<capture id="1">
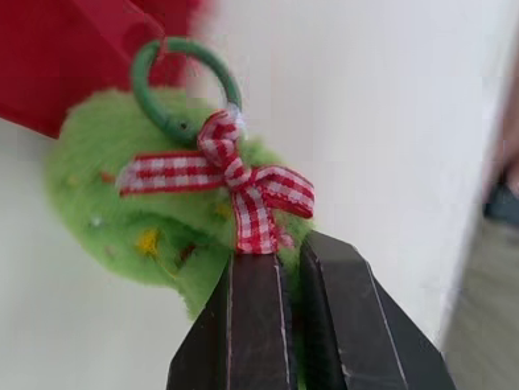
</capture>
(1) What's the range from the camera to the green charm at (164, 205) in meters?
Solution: 0.096 meters.
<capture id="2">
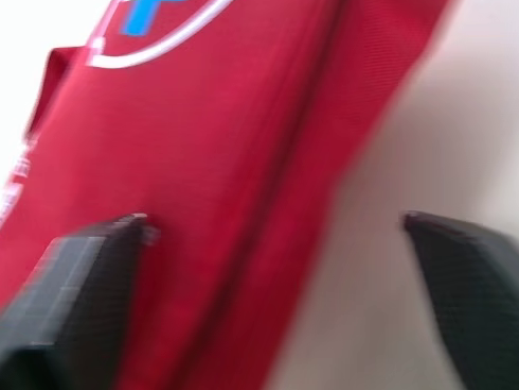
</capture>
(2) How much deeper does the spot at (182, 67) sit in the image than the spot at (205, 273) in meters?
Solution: 0.026 meters.
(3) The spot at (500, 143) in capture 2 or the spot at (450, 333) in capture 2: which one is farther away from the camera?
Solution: The spot at (500, 143) in capture 2.
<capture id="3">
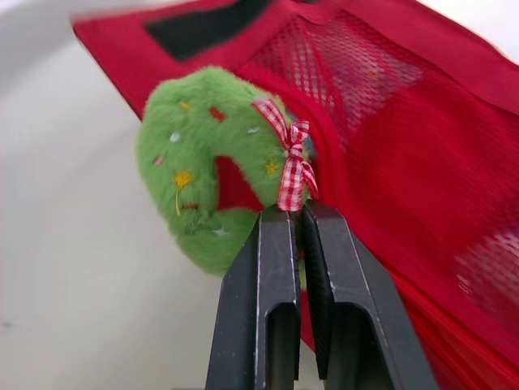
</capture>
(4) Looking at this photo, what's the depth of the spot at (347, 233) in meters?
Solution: 0.073 meters.
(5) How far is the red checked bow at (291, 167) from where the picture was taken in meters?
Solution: 0.093 meters.
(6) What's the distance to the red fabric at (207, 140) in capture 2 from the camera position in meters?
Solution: 0.100 meters.
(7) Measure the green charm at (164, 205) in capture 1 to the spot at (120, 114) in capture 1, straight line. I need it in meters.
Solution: 0.020 meters.
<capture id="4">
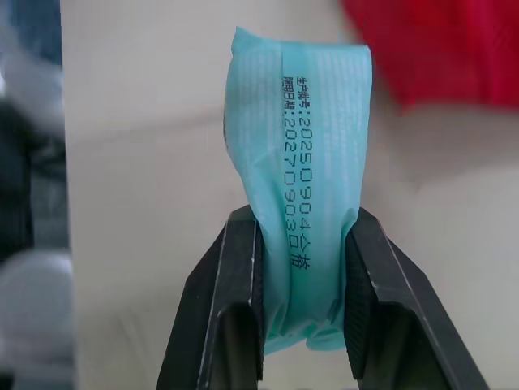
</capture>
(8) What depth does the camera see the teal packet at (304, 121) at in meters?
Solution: 0.075 meters.
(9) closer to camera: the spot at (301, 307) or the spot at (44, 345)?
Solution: The spot at (301, 307).
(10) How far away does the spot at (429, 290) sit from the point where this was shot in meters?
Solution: 0.061 meters.
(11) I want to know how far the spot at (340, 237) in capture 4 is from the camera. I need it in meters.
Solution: 0.071 meters.
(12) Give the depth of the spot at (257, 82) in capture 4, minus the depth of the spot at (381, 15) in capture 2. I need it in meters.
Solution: -0.022 meters.
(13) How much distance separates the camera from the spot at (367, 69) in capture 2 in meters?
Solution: 0.102 meters.
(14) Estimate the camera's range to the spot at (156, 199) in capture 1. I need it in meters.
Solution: 0.096 meters.
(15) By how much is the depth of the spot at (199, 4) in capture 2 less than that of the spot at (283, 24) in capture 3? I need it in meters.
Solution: 0.041 meters.
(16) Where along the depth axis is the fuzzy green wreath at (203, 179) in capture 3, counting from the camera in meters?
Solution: 0.108 meters.
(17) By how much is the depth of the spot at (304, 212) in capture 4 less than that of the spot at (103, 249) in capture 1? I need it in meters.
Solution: 0.030 meters.
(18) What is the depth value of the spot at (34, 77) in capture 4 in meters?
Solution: 0.361 meters.
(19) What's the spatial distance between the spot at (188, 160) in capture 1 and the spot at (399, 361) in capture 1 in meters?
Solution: 0.048 meters.
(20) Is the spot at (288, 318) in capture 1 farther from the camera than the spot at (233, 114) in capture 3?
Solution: No.
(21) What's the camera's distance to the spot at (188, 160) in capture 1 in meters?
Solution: 0.090 meters.
